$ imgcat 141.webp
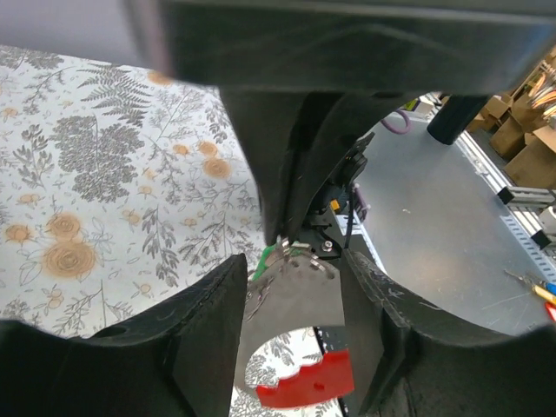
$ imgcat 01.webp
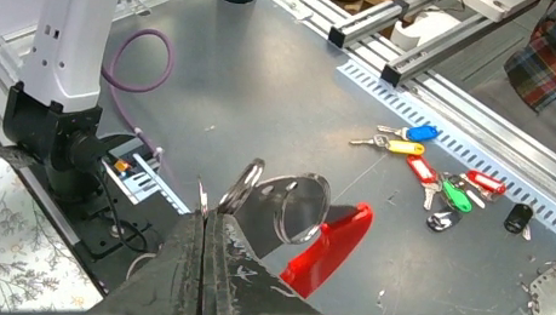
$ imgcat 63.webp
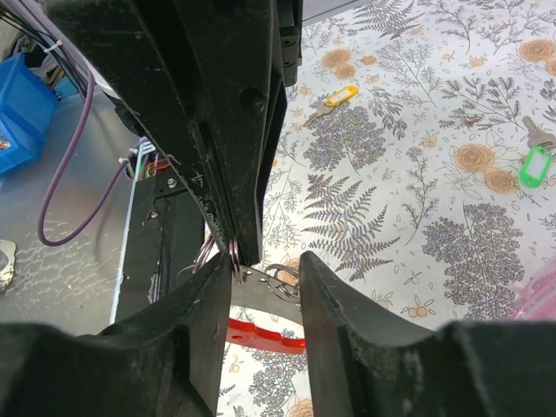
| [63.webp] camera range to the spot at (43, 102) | 792 mm |
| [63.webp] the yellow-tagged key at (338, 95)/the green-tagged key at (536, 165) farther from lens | The yellow-tagged key |
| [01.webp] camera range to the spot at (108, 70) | 721 mm |
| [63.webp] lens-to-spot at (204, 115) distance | 118 mm |
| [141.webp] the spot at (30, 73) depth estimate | 531 mm |
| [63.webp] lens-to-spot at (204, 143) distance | 123 mm |
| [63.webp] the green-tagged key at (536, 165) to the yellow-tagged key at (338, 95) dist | 265 mm |
